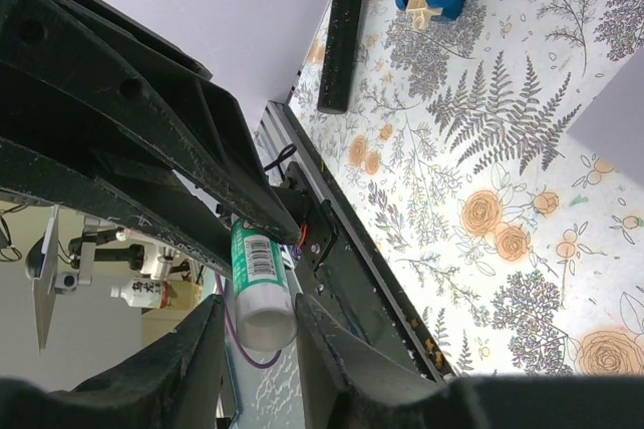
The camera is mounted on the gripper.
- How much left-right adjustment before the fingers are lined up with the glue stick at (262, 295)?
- Right: 0.1 cm.
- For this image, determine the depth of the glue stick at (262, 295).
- Around 13.8 cm.
